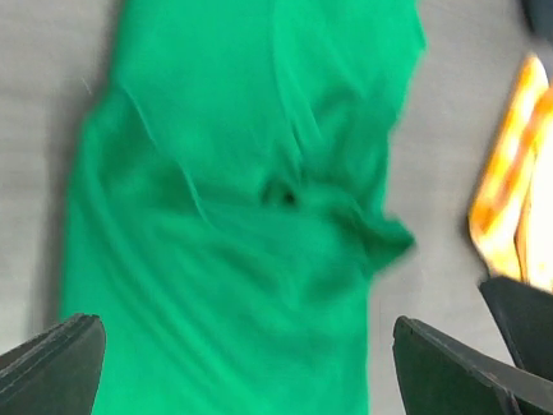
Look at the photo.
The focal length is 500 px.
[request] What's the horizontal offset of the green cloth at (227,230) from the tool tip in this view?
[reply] Probably 1.4 cm to the left.
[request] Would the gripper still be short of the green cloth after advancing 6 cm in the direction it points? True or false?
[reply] true
